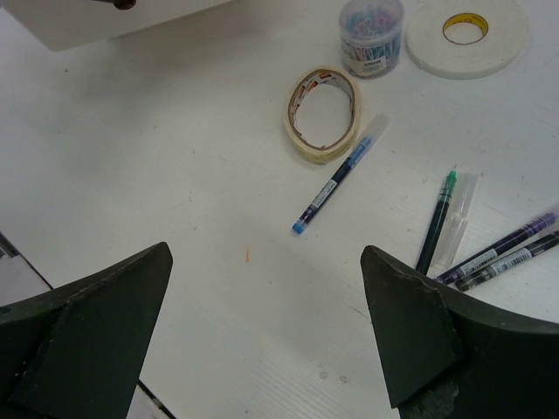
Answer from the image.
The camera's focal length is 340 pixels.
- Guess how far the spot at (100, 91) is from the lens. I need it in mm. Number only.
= 445
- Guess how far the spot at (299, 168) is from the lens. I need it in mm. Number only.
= 336
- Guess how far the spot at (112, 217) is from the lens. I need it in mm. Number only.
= 368
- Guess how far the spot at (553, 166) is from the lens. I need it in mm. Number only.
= 281
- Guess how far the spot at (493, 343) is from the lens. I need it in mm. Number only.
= 60
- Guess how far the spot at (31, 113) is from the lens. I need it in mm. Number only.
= 464
